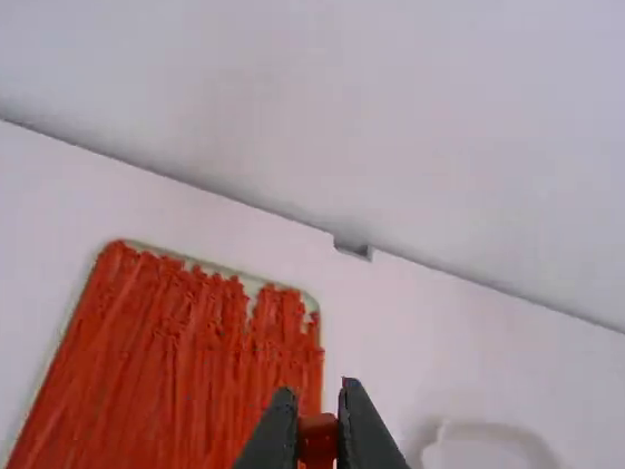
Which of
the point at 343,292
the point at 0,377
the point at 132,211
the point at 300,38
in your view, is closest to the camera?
the point at 0,377

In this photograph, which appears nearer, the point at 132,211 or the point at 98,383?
the point at 98,383

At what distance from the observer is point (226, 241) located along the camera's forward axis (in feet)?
1.834

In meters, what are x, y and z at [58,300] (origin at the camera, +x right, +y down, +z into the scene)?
(-0.244, 0.063, 0.415)

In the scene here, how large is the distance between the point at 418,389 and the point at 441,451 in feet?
0.250

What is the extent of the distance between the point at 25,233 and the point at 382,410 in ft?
1.415

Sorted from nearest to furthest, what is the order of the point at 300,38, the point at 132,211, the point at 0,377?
the point at 0,377, the point at 300,38, the point at 132,211

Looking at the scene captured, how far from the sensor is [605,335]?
825 mm

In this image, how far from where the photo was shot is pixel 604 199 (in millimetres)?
640

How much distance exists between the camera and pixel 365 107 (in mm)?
536

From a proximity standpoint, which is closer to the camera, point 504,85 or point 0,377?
point 0,377

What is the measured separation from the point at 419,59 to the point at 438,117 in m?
0.082

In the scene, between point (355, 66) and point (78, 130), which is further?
point (78, 130)

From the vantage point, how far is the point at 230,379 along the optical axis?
42.8cm

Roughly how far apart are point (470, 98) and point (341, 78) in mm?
159

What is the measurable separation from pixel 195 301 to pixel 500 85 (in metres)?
0.431

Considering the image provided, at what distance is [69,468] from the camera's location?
330 millimetres

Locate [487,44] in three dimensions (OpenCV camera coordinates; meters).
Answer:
(0.192, -0.209, 0.479)

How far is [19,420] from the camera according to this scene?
33.7 cm

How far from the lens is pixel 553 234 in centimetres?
69.3

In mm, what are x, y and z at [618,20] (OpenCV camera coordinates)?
(327, -228, 464)

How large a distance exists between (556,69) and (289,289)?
40.6 cm

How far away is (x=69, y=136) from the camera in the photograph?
0.564m
